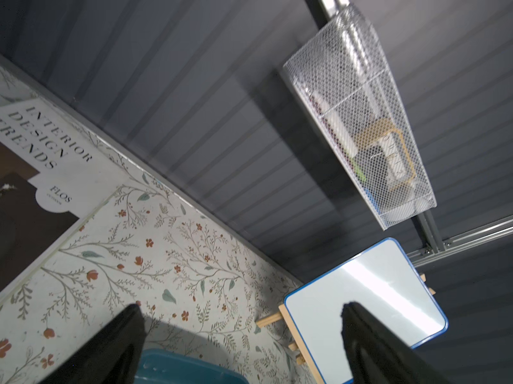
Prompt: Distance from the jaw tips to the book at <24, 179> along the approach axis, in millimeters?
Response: roughly 182mm

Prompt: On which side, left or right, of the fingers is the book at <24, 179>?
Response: left

